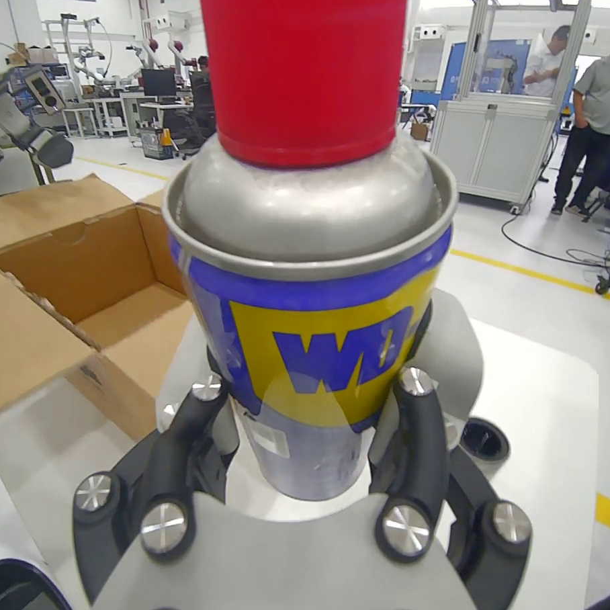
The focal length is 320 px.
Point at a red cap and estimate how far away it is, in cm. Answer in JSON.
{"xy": [306, 46], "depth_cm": 4.6}
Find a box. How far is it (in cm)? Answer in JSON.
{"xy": [70, 287], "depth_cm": 48.6}
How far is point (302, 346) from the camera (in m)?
0.07
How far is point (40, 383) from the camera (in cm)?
22.5
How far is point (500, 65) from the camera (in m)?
2.92
